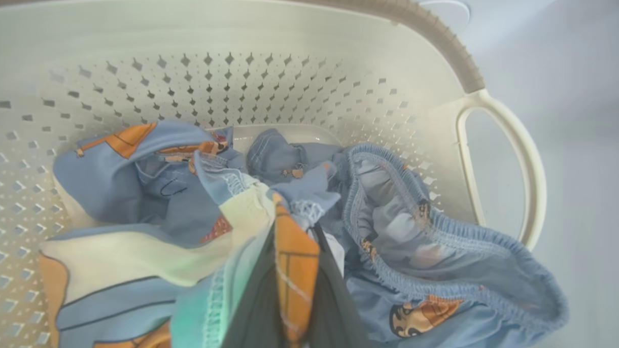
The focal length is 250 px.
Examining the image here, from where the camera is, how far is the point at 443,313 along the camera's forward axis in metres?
0.15

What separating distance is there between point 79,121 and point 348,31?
0.17 metres

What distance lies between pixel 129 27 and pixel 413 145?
0.678 ft

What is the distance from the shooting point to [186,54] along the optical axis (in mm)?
130

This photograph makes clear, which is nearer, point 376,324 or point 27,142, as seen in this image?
point 27,142

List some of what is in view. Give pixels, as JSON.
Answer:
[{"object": "clothes", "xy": [181, 194]}]

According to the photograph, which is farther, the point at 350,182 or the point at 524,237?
the point at 350,182

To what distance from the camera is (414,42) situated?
15.1 cm

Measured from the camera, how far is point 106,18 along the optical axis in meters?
0.10

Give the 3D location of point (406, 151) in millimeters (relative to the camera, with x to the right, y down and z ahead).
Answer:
(85, -20, 223)

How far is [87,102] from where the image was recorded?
0.14 metres

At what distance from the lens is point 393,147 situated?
0.23 metres

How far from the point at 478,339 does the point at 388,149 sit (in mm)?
149

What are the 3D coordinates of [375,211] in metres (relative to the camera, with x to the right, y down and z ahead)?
(0.051, 0.029, 0.198)

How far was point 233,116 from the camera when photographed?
20.7 centimetres

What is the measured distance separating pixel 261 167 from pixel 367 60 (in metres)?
0.14

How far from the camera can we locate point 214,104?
182mm

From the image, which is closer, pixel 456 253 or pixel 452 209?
pixel 456 253
